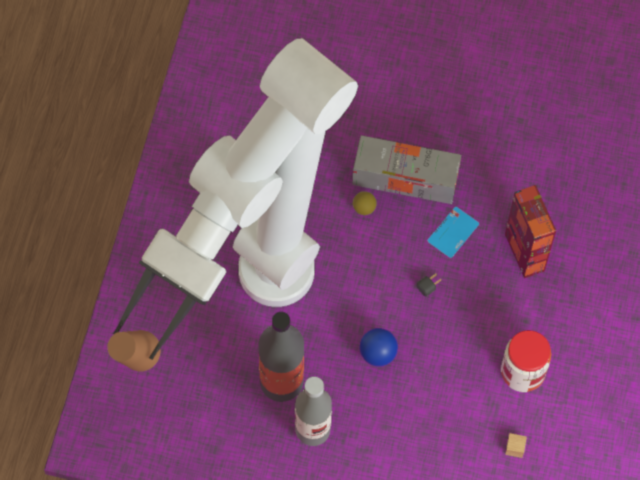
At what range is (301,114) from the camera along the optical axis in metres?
3.395

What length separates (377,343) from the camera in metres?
3.860

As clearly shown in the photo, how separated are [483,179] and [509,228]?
0.134 m

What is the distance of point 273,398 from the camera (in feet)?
12.723

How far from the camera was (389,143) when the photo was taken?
157.49 inches

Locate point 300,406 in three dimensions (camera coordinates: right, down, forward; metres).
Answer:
(-0.032, 0.276, 3.722)

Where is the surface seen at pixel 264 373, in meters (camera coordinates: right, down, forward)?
(-0.094, 0.225, 3.788)

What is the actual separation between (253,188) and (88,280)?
1353 mm

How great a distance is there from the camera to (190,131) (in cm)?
408.3

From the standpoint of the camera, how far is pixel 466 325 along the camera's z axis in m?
3.946

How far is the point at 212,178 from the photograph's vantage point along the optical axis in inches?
139.48

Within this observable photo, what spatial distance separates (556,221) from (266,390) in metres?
0.614

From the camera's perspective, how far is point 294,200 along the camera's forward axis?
3657mm

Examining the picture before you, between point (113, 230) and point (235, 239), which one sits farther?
point (113, 230)

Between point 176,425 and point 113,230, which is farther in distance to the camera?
point 113,230

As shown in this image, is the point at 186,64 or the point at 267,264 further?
the point at 186,64

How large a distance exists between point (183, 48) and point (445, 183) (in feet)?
1.856

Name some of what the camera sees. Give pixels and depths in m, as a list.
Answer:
- bottle (313, 413): 3.715 m
